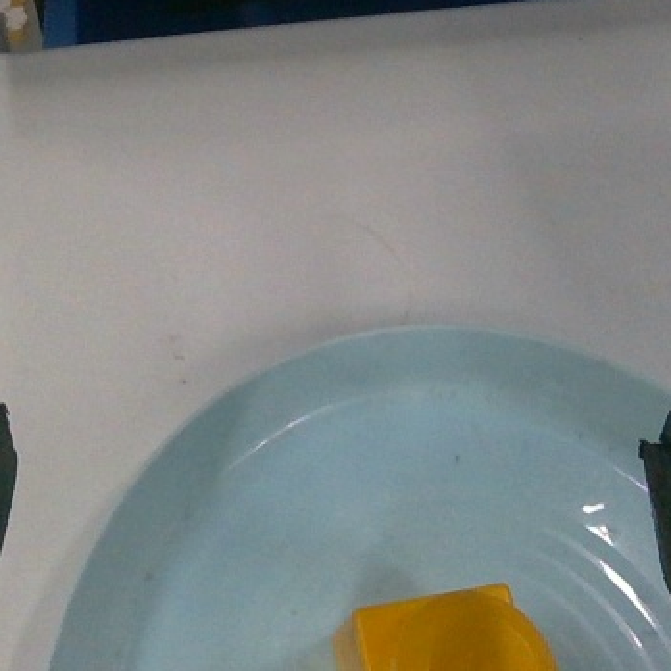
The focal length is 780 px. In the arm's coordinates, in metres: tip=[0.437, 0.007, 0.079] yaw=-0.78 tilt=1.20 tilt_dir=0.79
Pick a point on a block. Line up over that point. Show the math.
Block: at (452, 662)
Spot straight below the gripper: (301, 634)
Gap right in the image ≈ 0.022 m
Gap up in the image ≈ -0.016 m
Image right, in the arm's axes = (cos(yaw), sin(yaw)) = (cos(-0.78), sin(-0.78)) = (0.711, -0.703)
Image up, in the arm's axes = (-sin(yaw), cos(yaw)) = (0.703, 0.711)
Move = gap right * image right + gap up * image up = 0.022 * (0.711, -0.703) + (-0.016) * (0.703, 0.711) = (0.004, -0.027) m
Target = tip + move = (0.437, 0.007) + (0.004, -0.027) = (0.441, -0.020) m
Distance to move = sqrt(0.004^2 + (-0.027)^2) = 0.027 m
Lined up before moving (within 0.02 m)? 0.027 >= 0.02, so no
